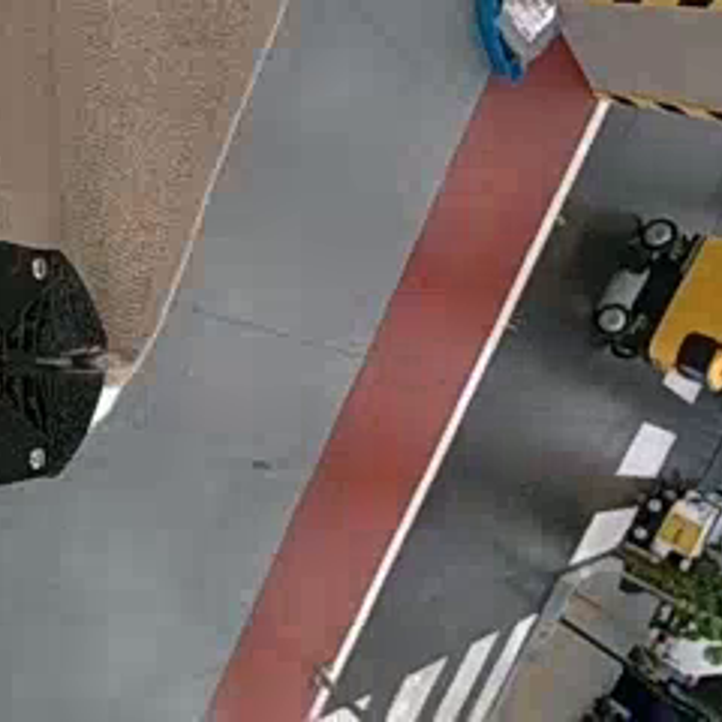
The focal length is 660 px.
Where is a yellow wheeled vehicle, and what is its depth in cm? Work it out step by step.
Location: (681, 308)
Edges: (664, 367), (712, 237)
Apparent size = sqrt((712 - 664)**2 + (367 - 237)**2) = 139 px
True size ~ 73.9 cm
Depth = focal length * true size / apparent size = 660 * 73.9 / 139 = 350.9 cm
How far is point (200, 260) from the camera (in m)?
1.553
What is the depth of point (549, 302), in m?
3.207
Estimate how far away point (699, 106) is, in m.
2.368
